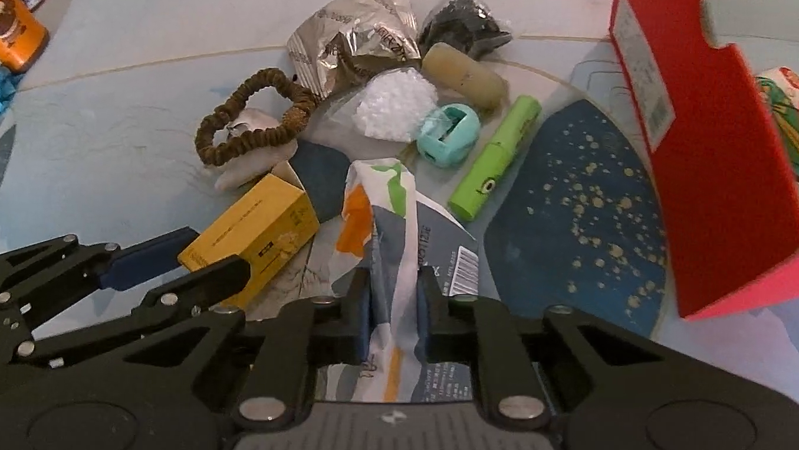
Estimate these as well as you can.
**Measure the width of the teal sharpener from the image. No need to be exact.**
Around 0.03 metres across.

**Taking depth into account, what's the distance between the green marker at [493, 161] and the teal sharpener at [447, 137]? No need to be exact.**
About 0.03 metres, straight-line.

